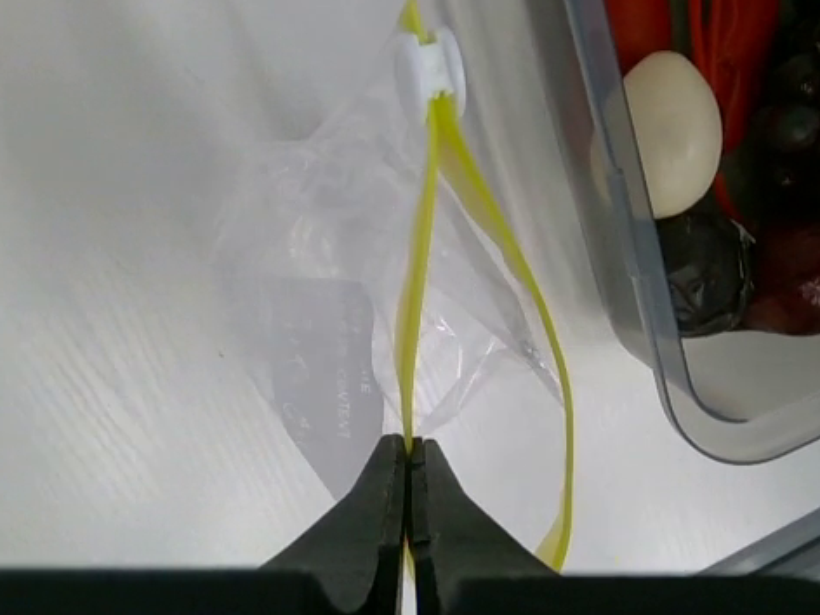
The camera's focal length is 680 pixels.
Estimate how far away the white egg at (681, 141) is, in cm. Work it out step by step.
Actual span ~ 5.6 cm
Edge pixels: (661, 53), (695, 202)
Apparent span = sqrt((695 - 661)**2 + (202 - 53)**2) = 153 px
Distance = focal length * actual span / apparent span = 680 * 5.6 / 153 = 24.9 cm
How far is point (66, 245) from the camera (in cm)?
25.4
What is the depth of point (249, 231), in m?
0.269
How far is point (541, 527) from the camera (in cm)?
33.6
